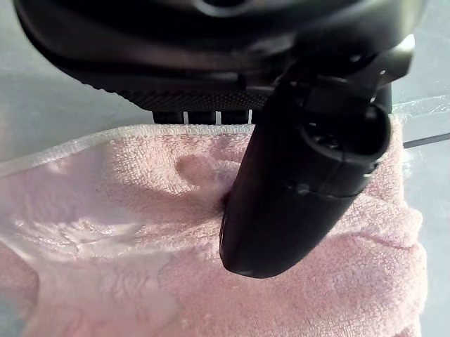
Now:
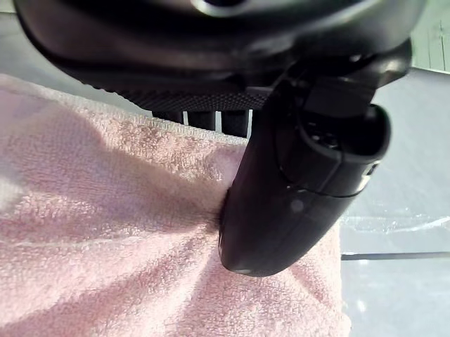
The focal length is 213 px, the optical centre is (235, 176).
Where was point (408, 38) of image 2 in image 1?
on the gripper
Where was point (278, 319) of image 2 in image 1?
hidden
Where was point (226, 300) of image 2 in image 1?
hidden
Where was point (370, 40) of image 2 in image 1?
on the gripper
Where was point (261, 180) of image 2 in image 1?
on the gripper
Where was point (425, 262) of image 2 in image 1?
out of view
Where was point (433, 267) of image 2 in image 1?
out of view
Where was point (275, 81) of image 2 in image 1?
on the gripper
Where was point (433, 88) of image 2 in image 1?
out of view
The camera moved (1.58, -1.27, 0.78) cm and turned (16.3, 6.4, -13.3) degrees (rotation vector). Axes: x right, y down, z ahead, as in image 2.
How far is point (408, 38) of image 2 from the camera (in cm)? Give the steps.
Same point in image 1: it moves with the camera, so can't triangulate
Estimated depth ≈ 4.7 cm
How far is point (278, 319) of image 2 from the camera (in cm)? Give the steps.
Same point in image 1: hidden, so can't triangulate
Estimated depth ≈ 10.8 cm
